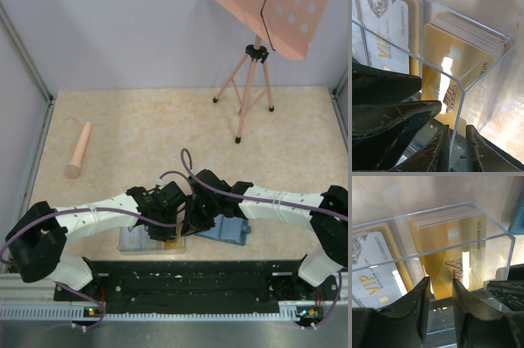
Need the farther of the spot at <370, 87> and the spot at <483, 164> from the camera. That would be the spot at <370, 87>.
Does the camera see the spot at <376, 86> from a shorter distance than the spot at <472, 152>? No
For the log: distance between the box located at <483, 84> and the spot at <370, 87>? Best guess: 7.5 cm.
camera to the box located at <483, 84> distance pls About 15.3 cm from the camera.
